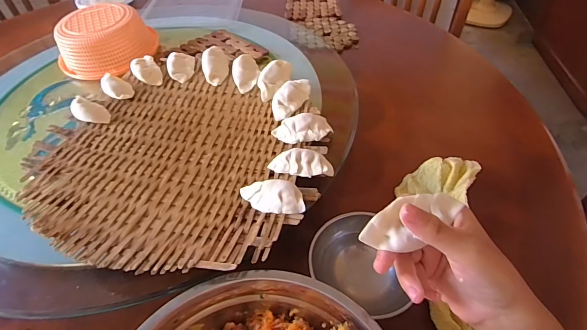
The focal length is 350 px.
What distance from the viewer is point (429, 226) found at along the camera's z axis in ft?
0.743

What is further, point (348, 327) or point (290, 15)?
point (290, 15)

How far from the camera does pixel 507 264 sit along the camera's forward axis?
0.777 feet

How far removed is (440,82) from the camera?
603mm

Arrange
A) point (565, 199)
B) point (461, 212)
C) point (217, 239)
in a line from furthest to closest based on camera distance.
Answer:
point (565, 199), point (217, 239), point (461, 212)

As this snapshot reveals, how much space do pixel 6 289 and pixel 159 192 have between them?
0.556 feet

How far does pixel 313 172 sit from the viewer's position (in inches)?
16.05

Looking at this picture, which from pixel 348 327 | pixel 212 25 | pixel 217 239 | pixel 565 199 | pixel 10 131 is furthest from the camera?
pixel 212 25

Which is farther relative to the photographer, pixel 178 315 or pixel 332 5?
pixel 332 5

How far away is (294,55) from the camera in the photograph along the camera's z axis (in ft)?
2.060

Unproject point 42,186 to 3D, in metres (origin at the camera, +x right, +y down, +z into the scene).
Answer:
(-0.291, 0.025, 0.400)

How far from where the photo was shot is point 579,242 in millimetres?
416

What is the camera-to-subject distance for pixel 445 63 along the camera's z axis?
0.633 m

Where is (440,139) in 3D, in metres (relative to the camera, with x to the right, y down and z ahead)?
(0.225, -0.040, 0.527)

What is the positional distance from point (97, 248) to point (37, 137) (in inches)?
10.65

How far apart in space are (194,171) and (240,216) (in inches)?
3.99

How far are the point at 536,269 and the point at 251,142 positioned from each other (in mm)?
380

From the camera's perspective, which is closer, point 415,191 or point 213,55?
point 415,191

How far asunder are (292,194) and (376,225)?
0.129 m

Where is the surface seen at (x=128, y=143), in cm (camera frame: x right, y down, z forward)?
(-22.4, -2.9, 46.7)

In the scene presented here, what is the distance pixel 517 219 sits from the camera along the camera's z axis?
0.440 metres

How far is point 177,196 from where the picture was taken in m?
0.393

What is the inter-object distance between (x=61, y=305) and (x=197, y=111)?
29.0 centimetres
